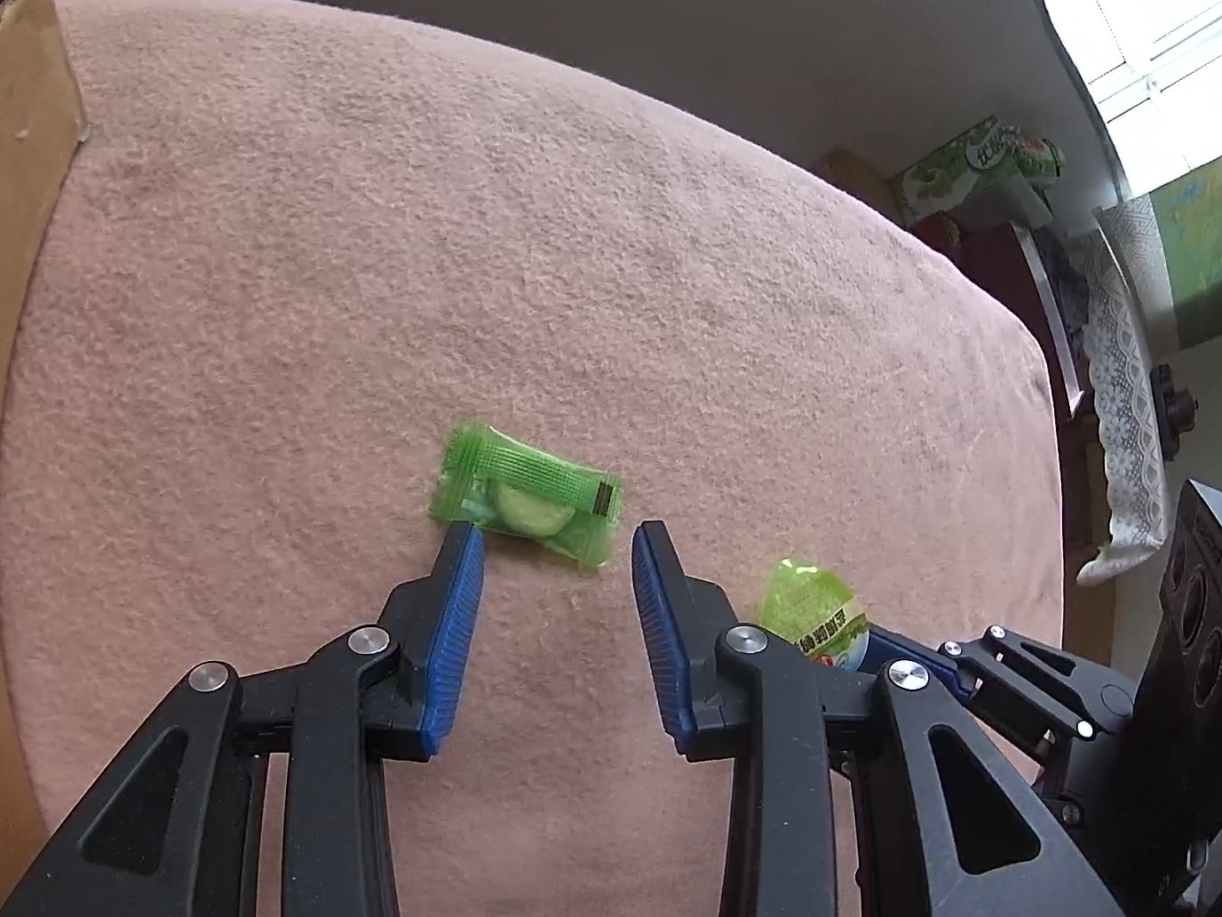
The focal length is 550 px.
The green candy packet near column 497, row 481, length end to end? Reply in plain English.
Answer: Roughly 46 millimeters at its longest.
Tell me how wide the green candy packet near column 497, row 481 is. Reply in plain English.
Answer: It's about 21 millimeters across.
Give the depth of the green candy packet near column 497, row 481 relative to the camera. Reply in plain English.
Answer: Somewhere near 126 millimeters.
